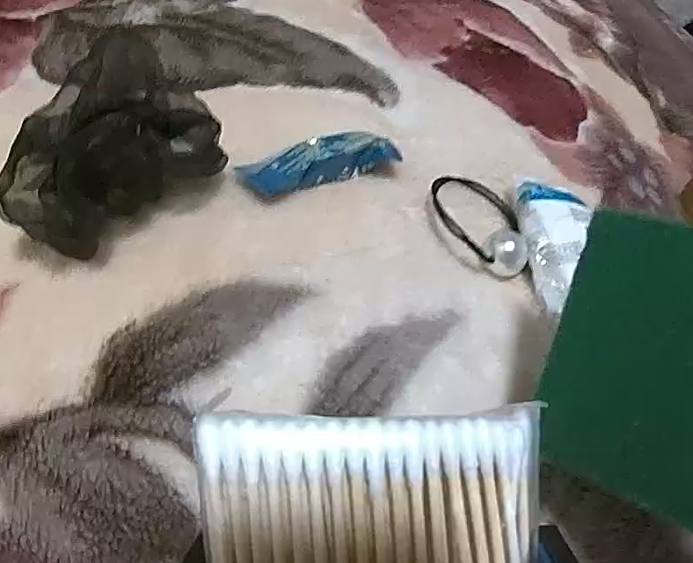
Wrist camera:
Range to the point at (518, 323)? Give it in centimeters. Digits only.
25.0
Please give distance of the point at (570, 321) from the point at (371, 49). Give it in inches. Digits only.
10.7
